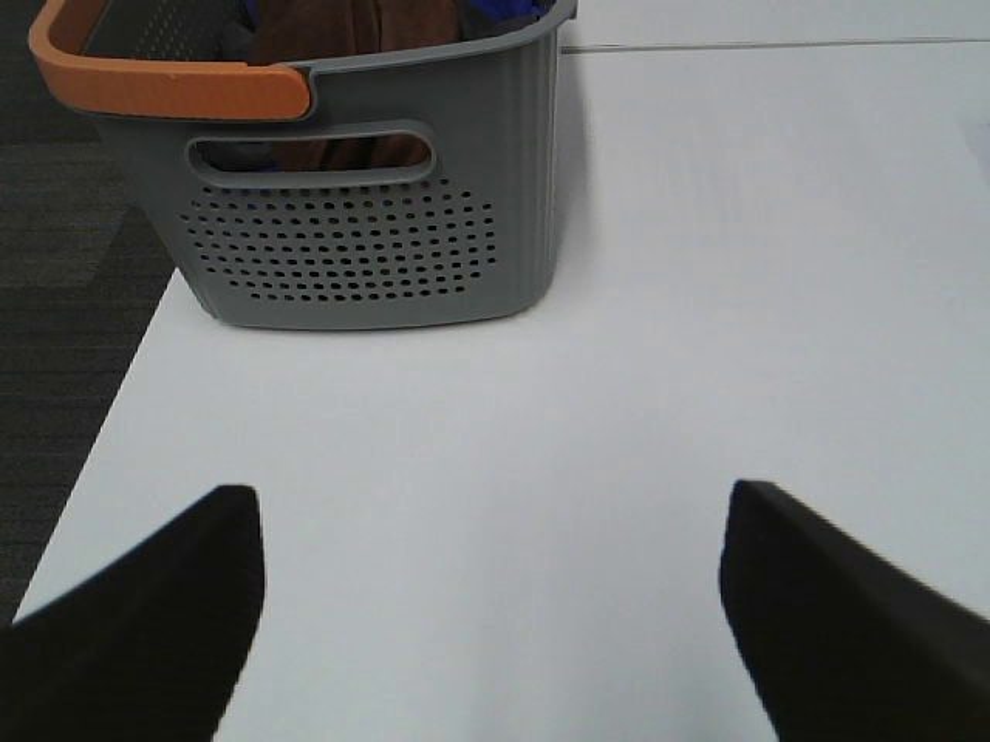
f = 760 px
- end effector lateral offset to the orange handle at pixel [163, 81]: left 0.134 m
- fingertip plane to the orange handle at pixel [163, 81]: 0.240 m
